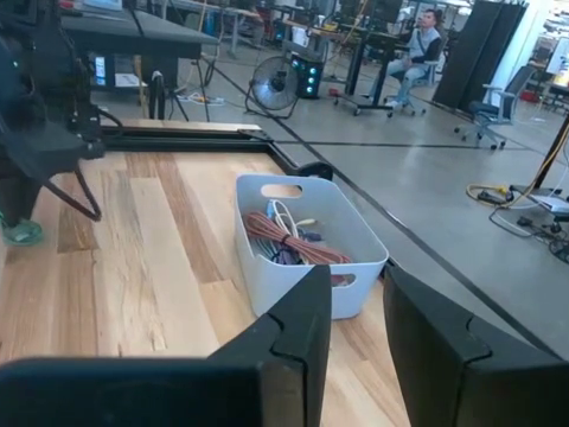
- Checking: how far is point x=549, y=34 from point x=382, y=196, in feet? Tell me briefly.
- roughly 10.1 ft
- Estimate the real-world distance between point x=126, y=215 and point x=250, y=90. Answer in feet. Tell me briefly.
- Around 13.8 ft.
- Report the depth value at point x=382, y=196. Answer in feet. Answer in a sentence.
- The camera is 10.1 ft from point x=382, y=196.
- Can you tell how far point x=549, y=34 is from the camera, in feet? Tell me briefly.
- Roughly 13.4 ft.
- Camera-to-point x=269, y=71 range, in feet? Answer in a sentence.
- That's 14.7 ft.
